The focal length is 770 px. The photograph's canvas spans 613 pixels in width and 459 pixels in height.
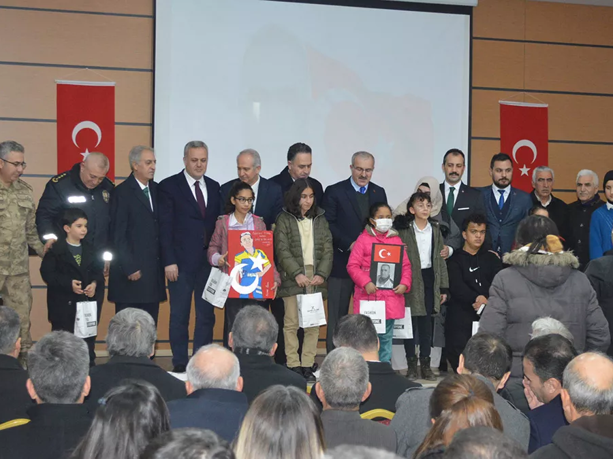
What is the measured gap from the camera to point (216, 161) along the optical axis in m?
7.06

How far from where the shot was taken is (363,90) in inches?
292

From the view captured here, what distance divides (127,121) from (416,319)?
322 cm

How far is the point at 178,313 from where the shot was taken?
5.47 metres

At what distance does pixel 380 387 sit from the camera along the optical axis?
3124 millimetres

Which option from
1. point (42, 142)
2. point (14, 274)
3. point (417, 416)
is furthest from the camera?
point (42, 142)

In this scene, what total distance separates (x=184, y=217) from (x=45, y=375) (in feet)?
9.93

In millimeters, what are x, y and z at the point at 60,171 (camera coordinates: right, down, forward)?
(-2171, -512, 6846)

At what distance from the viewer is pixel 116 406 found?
179 centimetres

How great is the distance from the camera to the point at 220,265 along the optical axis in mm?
5340

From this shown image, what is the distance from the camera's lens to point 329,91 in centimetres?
736

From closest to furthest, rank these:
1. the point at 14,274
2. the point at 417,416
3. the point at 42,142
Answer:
1. the point at 417,416
2. the point at 14,274
3. the point at 42,142

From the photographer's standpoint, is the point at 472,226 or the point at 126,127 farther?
the point at 126,127

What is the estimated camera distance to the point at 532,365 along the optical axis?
2850 mm

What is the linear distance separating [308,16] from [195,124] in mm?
1503

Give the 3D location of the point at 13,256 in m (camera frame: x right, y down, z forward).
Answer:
(-2.01, 0.19, 5.32)

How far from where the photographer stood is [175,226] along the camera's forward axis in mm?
5511

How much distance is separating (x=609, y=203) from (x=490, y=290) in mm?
3367

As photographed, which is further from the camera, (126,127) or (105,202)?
(126,127)

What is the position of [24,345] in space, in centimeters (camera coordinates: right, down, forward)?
(-191, 78, 524)

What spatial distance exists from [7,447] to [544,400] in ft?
6.08

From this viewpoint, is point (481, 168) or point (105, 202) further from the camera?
point (481, 168)

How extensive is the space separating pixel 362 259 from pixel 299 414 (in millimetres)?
3728
